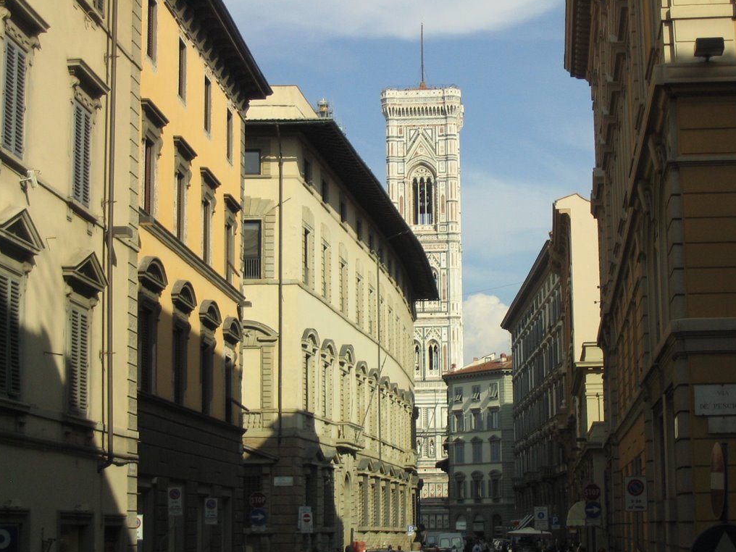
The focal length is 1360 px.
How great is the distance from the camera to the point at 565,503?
75.0m

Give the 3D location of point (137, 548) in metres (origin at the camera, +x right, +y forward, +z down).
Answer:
(-4.18, 24.66, 4.93)

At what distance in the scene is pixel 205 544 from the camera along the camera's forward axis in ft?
102

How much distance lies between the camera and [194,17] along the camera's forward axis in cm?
3073

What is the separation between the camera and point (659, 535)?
920 inches

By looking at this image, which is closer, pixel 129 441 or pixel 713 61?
pixel 713 61

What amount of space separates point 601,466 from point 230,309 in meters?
23.0

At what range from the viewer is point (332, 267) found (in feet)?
167

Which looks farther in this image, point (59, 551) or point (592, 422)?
point (592, 422)

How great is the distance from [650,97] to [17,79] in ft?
30.4

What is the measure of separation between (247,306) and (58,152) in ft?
54.2

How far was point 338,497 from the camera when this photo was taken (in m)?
51.0

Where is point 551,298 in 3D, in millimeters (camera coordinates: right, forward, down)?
(10671, 79006, 1284)

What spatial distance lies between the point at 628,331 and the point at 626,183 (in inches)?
151

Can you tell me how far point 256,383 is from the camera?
44656 mm

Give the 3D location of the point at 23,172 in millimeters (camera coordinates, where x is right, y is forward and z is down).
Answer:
(-4684, 18481, -1413)

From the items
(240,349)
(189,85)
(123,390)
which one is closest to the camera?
(123,390)

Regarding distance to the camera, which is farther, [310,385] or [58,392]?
[310,385]

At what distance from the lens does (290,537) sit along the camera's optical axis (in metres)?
43.9

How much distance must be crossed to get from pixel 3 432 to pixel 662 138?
1051cm

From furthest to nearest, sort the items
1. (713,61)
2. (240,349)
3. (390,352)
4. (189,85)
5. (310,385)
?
(390,352) > (310,385) > (240,349) > (189,85) > (713,61)

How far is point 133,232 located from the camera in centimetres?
2345

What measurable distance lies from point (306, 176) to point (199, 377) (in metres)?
17.0
